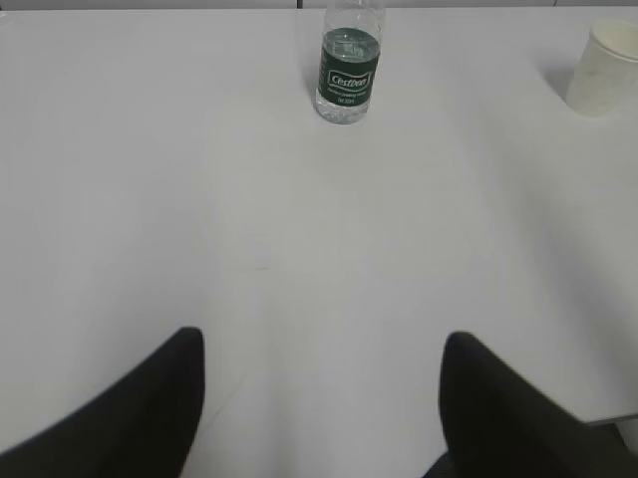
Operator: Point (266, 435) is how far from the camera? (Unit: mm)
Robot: 314
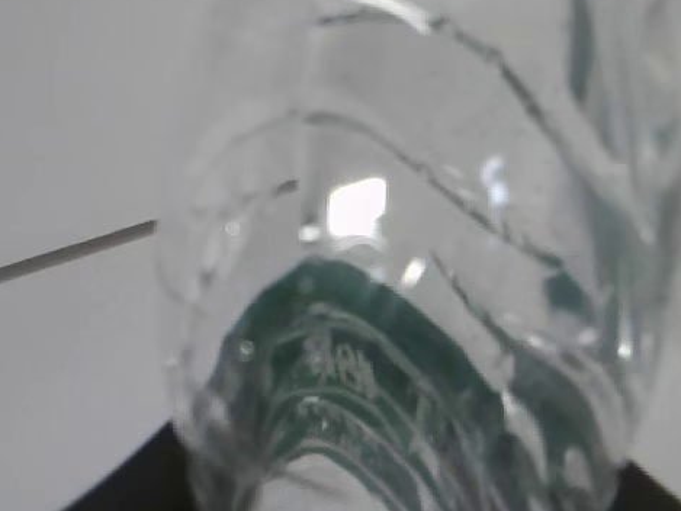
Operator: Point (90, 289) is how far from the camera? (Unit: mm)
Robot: 372
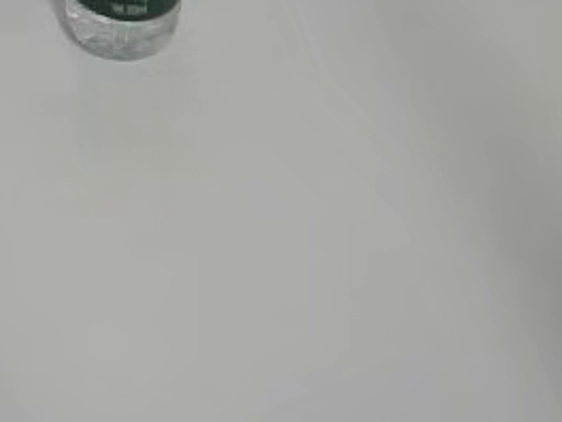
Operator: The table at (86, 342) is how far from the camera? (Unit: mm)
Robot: 398
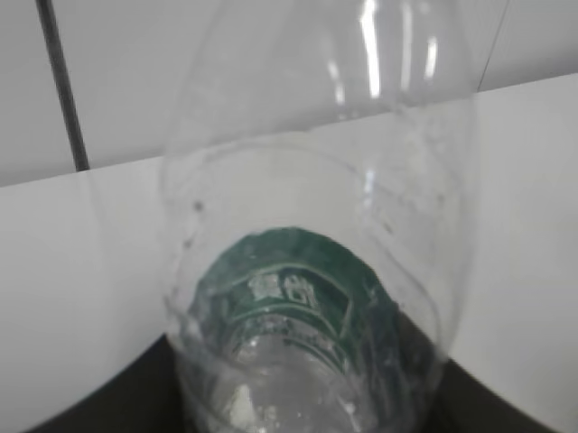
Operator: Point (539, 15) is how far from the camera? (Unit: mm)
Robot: 453
